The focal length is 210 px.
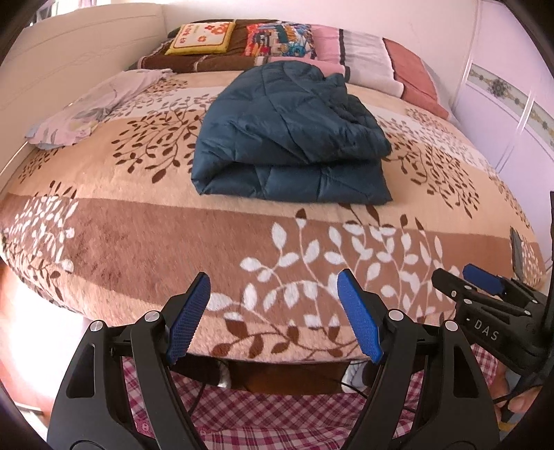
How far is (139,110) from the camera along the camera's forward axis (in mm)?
490

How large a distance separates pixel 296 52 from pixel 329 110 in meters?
0.936

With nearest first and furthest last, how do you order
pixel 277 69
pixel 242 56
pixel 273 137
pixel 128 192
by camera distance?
pixel 273 137 → pixel 128 192 → pixel 277 69 → pixel 242 56

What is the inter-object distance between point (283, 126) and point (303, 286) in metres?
0.175

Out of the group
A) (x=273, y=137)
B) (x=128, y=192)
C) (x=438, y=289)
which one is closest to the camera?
(x=438, y=289)

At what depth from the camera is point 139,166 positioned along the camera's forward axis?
0.314 meters

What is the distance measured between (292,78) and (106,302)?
415 millimetres

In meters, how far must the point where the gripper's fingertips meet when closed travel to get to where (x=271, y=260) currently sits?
0.106

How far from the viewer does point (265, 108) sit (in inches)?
8.90

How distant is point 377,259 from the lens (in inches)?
9.66

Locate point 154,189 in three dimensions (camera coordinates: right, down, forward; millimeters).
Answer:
(-181, -47, 283)

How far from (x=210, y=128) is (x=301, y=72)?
0.209 meters

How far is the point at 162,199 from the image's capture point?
0.895 ft

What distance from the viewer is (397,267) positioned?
9.46 inches

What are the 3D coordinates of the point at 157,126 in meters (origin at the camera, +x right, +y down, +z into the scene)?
(-0.276, -0.224, 0.411)

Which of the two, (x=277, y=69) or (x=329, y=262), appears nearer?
(x=329, y=262)

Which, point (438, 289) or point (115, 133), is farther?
point (115, 133)

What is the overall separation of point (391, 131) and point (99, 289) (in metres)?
0.717

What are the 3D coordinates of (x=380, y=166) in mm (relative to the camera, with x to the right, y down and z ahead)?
(156, -80, 275)

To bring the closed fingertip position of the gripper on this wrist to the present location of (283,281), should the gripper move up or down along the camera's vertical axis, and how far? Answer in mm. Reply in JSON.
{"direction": "down", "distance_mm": 31}

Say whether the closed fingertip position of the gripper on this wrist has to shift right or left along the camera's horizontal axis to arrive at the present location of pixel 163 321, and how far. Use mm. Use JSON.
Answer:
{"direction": "left", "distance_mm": 43}

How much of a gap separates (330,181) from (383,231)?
10.5 cm

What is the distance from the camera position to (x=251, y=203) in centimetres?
27.9

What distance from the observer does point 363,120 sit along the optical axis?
29.1 centimetres

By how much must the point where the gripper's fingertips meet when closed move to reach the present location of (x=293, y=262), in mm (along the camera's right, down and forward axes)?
(22, 13, 106)

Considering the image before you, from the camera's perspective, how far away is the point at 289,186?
0.862ft

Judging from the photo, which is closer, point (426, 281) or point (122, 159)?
point (426, 281)
